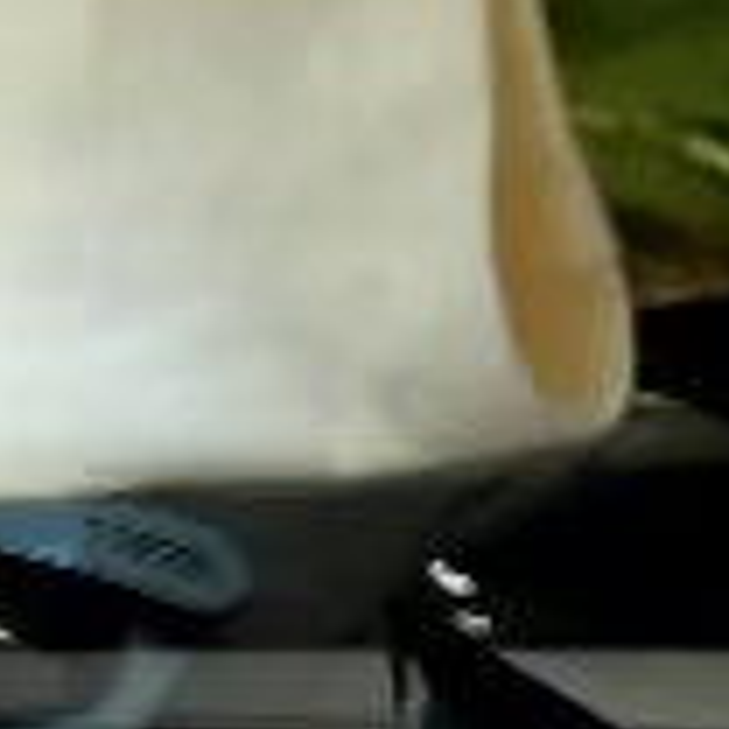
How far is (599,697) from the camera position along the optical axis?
204 mm

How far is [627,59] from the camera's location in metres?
0.157

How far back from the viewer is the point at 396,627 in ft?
0.538

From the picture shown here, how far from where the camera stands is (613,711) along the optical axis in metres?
0.204

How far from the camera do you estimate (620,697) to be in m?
0.203

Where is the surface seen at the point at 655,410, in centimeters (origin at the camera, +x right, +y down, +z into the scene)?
(3.1, 0.5, 18.3)

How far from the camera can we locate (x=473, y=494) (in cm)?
19.8

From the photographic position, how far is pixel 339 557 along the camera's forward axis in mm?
211

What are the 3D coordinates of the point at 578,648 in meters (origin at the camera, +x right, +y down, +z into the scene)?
(0.026, 0.035, 0.203)

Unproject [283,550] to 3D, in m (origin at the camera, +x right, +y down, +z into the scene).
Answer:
(-0.011, 0.025, 0.217)

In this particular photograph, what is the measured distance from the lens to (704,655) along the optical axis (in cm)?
19.4

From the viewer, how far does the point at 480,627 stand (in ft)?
0.684
